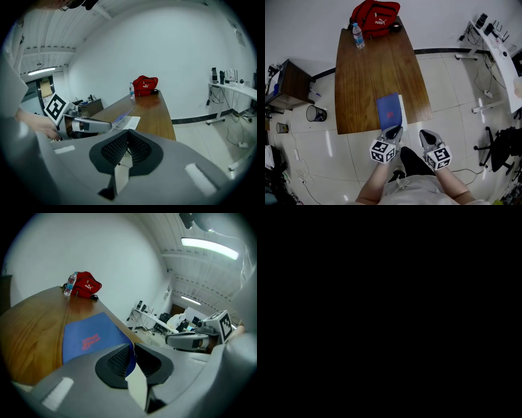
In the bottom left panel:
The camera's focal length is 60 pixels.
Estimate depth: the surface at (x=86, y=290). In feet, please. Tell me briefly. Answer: In this image, the depth of the surface at (x=86, y=290) is roughly 1.8ft.
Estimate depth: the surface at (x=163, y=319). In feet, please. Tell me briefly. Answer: In this image, the depth of the surface at (x=163, y=319) is roughly 9.6ft.
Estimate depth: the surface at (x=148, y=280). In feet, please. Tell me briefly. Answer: In this image, the depth of the surface at (x=148, y=280) is roughly 4.8ft.
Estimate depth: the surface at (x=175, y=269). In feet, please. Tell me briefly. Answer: In this image, the depth of the surface at (x=175, y=269) is roughly 5.9ft.
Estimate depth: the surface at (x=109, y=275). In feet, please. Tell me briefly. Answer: In this image, the depth of the surface at (x=109, y=275) is roughly 2.7ft.
